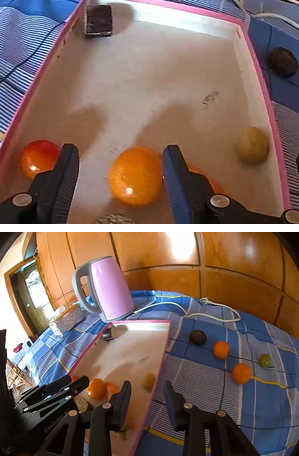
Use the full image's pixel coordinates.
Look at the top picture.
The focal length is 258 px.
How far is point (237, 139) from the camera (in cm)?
18.2
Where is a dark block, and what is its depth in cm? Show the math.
Position in the image: (98, 19)
Edge pixels: (96, 4), (99, 37)
Size in the image = √((99 - 96)² + (37 - 4)²) = 33 px
Real size ≈ 3.4 cm
Distance from the camera = focal length · real size / size in the image = 258 · 3.4 / 33 = 26.6 cm
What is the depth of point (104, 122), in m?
0.20
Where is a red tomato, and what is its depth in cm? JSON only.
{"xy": [39, 158], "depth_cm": 14.7}
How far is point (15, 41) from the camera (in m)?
0.26
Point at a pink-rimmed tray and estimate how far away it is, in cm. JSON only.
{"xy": [251, 60], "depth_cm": 23.3}
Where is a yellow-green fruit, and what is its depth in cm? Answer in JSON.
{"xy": [252, 144], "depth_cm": 17.1}
